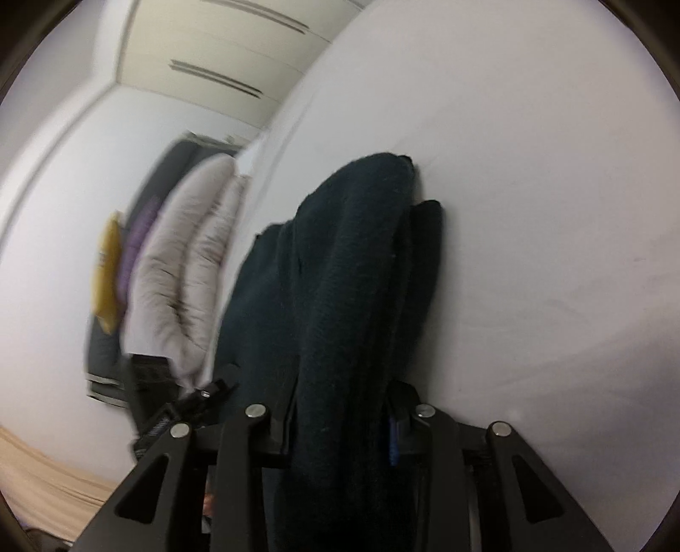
Any idea how far the surface at x=406, y=277 is from the surface at x=520, y=140? Answer in a sentence.
Answer: The actual distance between the surface at x=406, y=277 and the surface at x=520, y=140 is close to 0.087 m.
Any idea how far the surface at x=214, y=199 is from the surface at x=162, y=341? Answer in a sentence.
Answer: The actual distance between the surface at x=214, y=199 and the surface at x=162, y=341 is close to 0.552 m.
Any idea how far the surface at x=476, y=222 is from the surface at x=489, y=345? Answer in a sentence.
Answer: The actual distance between the surface at x=476, y=222 and the surface at x=489, y=345 is close to 0.052 m.
Is the surface at x=162, y=341 set back farther from the camera than the surface at x=406, y=277?
Answer: yes
What depth does the camera see the surface at x=483, y=97 at? Answer in a sentence.
Answer: The surface at x=483, y=97 is at a depth of 0.102 m.
Depth estimate for the surface at x=489, y=345, please. Answer in a sentence.
Answer: The camera sees the surface at x=489, y=345 at a depth of 0.079 m.
